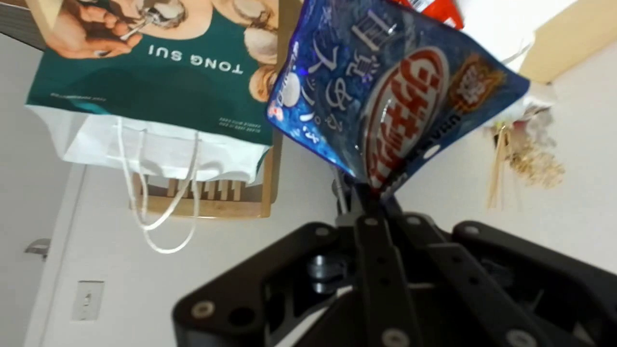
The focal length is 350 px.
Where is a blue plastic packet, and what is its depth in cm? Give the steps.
Pixel: (391, 85)
Edges: (337, 165), (432, 20)
Apparent size = √((432 − 337)² + (165 − 20)²) = 173 px
Real size ≈ 6.5 cm
Distance = focal length × real size / apparent size = 350 × 6.5 / 173 = 13.2 cm
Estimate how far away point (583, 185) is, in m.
0.656
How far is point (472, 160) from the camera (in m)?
0.941
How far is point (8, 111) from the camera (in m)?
1.678
